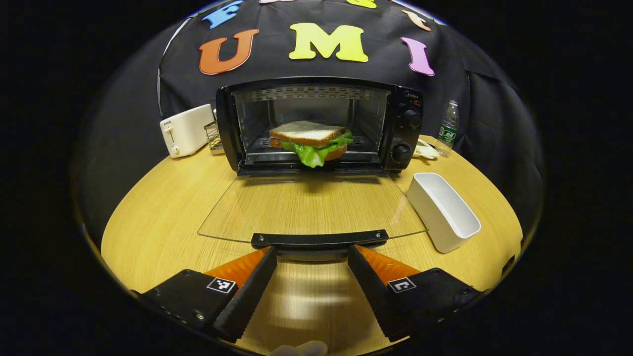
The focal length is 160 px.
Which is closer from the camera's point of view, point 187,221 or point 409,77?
point 187,221

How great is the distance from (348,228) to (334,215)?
0.100 ft

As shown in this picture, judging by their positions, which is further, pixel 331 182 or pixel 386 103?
pixel 331 182

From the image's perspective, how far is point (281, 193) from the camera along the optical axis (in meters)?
0.250

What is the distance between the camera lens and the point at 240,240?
0.566ft

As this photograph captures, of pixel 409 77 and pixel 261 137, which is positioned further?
pixel 409 77

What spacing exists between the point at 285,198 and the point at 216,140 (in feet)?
1.043

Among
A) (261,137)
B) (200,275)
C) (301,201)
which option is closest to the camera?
(200,275)

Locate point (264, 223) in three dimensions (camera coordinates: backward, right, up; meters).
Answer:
(-0.198, -0.067, -0.065)

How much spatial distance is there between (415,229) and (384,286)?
0.152 metres

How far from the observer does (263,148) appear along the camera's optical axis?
0.920 ft

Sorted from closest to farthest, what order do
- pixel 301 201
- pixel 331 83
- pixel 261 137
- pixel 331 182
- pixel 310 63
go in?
pixel 331 83 < pixel 301 201 < pixel 331 182 < pixel 261 137 < pixel 310 63

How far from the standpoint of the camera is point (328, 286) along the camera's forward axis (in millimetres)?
127

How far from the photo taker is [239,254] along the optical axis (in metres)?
0.156

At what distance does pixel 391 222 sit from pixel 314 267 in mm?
124

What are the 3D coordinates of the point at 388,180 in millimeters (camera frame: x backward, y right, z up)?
(-276, 140, 2)

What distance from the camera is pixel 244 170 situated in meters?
0.263

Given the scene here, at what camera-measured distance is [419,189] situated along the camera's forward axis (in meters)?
0.197

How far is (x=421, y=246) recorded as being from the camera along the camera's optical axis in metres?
0.157

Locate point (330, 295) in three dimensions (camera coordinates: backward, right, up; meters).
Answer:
(-0.118, 0.016, -0.130)

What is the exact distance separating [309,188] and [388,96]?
0.213 metres

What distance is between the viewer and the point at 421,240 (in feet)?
0.543

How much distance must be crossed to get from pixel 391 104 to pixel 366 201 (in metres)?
0.176
